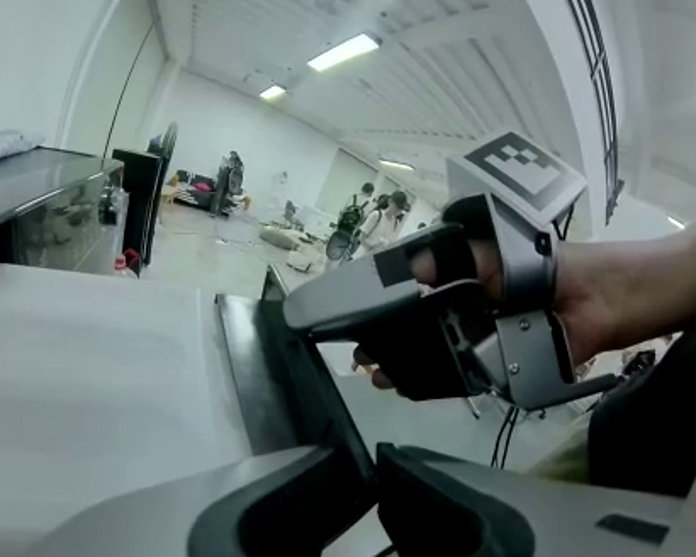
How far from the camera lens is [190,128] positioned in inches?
163.31

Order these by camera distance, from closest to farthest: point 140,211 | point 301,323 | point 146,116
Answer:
point 301,323 → point 140,211 → point 146,116

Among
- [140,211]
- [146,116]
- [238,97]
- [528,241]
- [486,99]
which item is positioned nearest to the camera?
[528,241]

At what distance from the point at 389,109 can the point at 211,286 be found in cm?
341.8

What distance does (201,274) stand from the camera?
2.674 metres

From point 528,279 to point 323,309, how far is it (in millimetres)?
102

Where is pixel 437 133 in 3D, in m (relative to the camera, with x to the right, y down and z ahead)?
(1.306, -2.208, 3.574)

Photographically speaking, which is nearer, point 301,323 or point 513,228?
point 513,228

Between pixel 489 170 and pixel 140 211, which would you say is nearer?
pixel 489 170

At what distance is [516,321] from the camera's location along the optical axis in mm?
110

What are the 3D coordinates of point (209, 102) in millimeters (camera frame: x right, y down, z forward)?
(-2535, -3368, 4120)

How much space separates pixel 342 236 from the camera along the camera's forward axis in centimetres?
376.2

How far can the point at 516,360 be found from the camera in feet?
0.343

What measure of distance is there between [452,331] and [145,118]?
535.2 cm

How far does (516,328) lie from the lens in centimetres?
10.9

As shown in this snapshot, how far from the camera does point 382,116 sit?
3800 millimetres

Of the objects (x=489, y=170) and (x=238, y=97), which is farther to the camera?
(x=238, y=97)

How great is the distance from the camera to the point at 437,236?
0.127 m

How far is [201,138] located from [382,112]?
3322 millimetres

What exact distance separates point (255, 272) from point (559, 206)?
3.492m

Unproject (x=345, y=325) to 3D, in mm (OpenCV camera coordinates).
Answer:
(-1, 25, 133)

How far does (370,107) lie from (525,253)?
14.591ft

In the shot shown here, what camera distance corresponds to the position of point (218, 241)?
369.7cm
